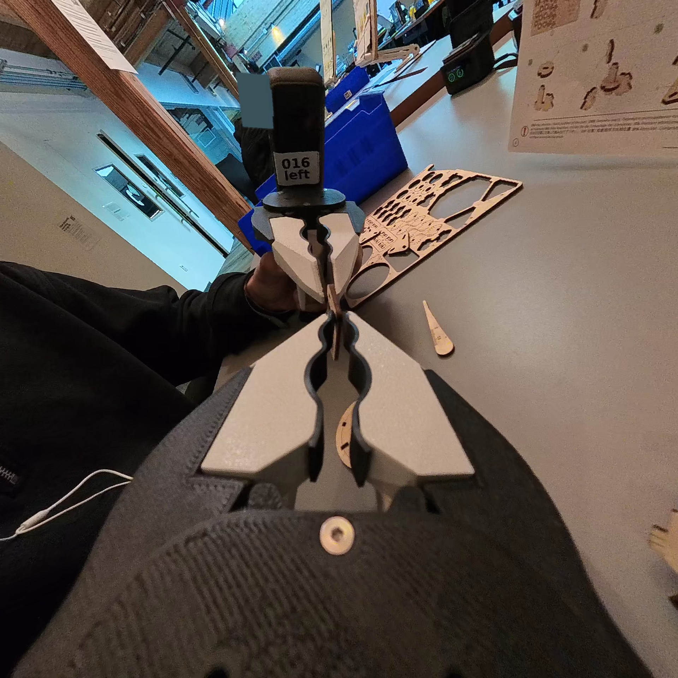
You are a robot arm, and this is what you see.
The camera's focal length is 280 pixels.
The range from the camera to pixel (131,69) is 58.1 inches.
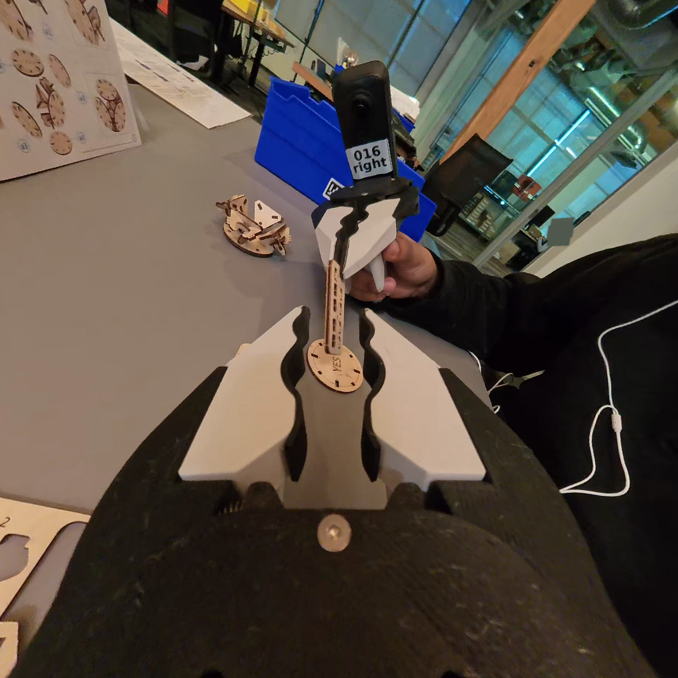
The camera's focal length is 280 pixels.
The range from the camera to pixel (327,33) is 177.0 inches.
